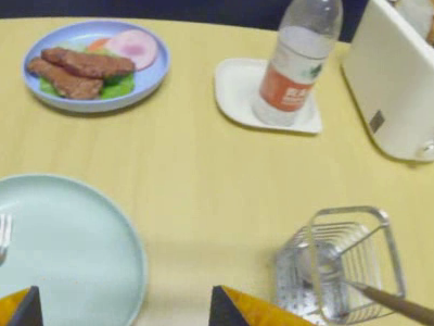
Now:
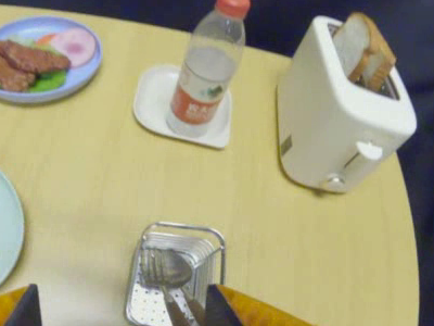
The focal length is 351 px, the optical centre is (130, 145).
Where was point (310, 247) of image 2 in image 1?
[419, 218]
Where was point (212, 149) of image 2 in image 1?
[308, 135]
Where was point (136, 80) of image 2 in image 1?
[211, 76]
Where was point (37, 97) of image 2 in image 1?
[109, 104]
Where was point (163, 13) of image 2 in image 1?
[203, 11]
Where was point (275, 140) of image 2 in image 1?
[359, 119]
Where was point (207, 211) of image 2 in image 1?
[323, 198]
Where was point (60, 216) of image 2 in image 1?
[177, 230]
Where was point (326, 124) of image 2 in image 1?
[419, 90]
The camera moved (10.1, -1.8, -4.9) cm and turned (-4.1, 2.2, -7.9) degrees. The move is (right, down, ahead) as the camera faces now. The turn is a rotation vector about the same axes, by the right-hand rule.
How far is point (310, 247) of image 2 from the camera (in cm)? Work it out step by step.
In image 1: (419, 218)
Lens distortion: too large to triangulate
Depth ≈ 37.5 cm
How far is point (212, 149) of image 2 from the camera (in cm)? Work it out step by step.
In image 1: (308, 135)
Lens distortion: too large to triangulate
Depth ≈ 45.8 cm
